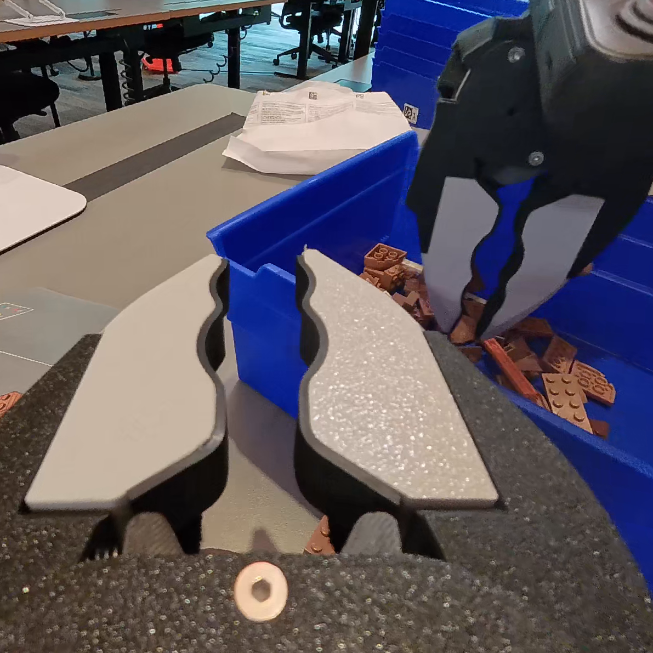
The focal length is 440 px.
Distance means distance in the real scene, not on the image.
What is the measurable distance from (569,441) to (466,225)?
0.362 ft

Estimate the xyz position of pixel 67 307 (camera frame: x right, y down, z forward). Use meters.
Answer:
(-0.176, -0.013, 0.275)

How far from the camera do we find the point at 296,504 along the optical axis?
216mm

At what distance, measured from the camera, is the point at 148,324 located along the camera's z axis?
93 mm

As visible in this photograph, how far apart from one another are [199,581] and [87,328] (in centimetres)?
24.5

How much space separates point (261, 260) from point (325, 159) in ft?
0.913

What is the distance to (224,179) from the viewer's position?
462 mm

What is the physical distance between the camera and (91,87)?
3.280 meters

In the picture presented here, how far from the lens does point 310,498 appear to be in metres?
0.080

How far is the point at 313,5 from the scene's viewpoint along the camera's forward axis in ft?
13.281

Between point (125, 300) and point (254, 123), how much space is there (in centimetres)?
36.6

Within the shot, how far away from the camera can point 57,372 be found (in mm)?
79

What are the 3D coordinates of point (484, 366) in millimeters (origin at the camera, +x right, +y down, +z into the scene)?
(97, 23, 302)

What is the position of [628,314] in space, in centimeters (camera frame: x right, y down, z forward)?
(18.7, -1.0, 31.2)

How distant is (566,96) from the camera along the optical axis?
0.115m

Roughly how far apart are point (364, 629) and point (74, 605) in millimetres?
32

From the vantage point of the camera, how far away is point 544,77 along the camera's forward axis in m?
0.131
